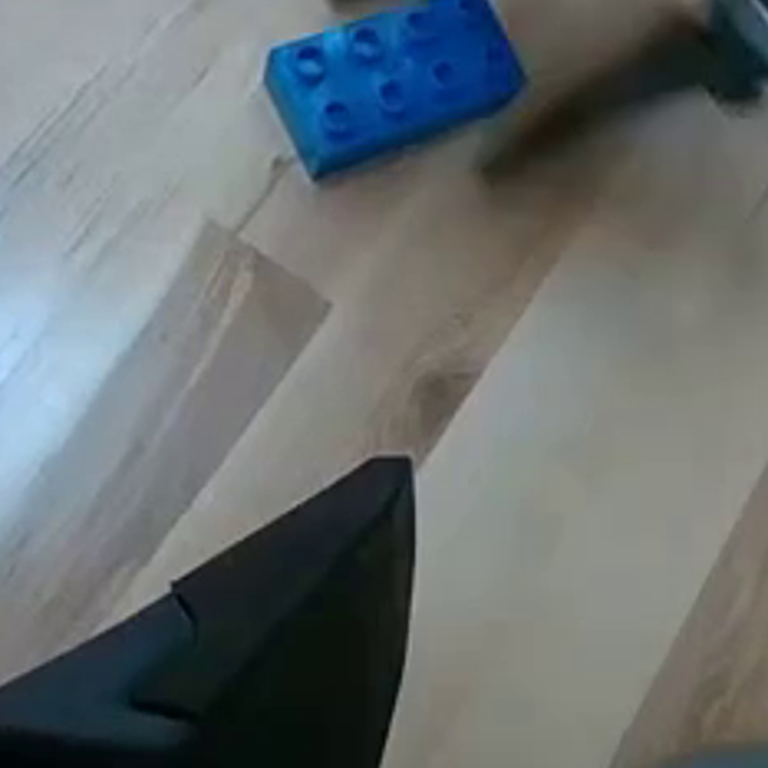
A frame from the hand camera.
Please check if the blue block at (413, 70)'s width goes beyond 20 mm. Yes or no?
=> yes
Looking at this picture, how long is the blue block at (413, 70), in millimeters? Answer in a sentence.
=> The maximum extent of the blue block at (413, 70) is roughly 64 mm.
Work out how far the blue block at (413, 70) is from the camera's viewpoint. (in millimeters) Answer in a sentence.
=> The estimated depth of the blue block at (413, 70) from the camera is 287 mm.
